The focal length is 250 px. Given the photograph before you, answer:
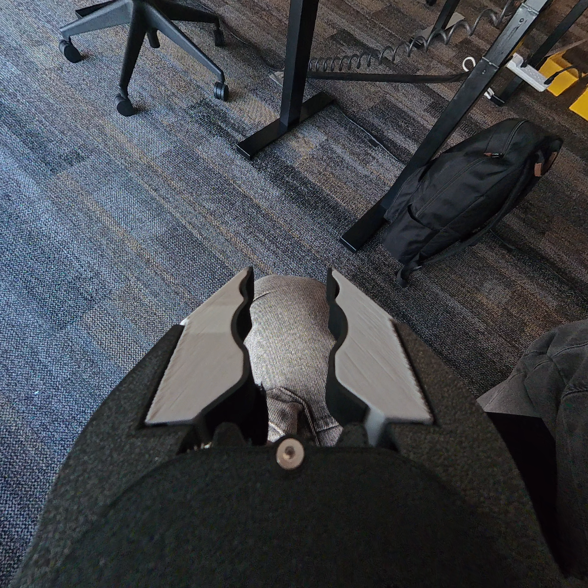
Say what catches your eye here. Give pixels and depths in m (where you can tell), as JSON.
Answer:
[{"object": "black fabric backpack", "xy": [461, 194], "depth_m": 0.643}, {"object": "coiled black cable", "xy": [365, 58]}, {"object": "knee", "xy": [288, 333], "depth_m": 0.259}, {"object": "black metal desk leg", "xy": [436, 136], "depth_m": 0.698}]

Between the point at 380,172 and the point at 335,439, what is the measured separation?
116.0 centimetres

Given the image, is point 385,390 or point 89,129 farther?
point 89,129

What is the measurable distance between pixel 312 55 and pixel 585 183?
155.7 cm

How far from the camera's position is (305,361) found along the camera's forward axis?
0.770 feet

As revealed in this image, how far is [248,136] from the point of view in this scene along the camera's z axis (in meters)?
1.05

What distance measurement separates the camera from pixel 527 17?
472mm

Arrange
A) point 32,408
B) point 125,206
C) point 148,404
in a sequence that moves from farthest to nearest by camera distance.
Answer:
point 125,206 > point 32,408 > point 148,404

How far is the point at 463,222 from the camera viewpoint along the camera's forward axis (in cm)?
70.2

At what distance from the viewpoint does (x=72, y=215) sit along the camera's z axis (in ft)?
2.71

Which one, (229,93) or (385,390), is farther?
(229,93)

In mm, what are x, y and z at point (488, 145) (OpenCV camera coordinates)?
(503, -384, 639)

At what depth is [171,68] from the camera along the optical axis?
3.697 ft

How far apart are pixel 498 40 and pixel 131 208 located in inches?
42.46

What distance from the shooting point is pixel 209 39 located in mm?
1235

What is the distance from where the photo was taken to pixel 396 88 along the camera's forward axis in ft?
4.29

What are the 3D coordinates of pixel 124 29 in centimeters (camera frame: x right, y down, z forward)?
(-80.2, -125.0, 116.7)

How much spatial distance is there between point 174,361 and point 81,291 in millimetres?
906
